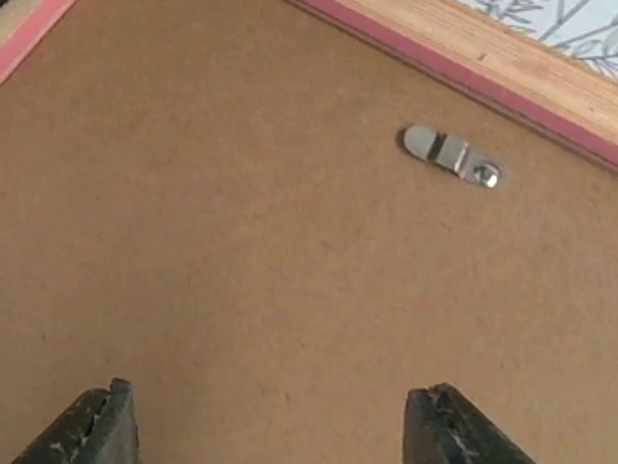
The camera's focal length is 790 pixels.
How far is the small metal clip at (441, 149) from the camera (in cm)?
17.3
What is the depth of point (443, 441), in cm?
7.6
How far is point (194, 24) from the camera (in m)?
0.196
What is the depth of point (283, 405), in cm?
15.7
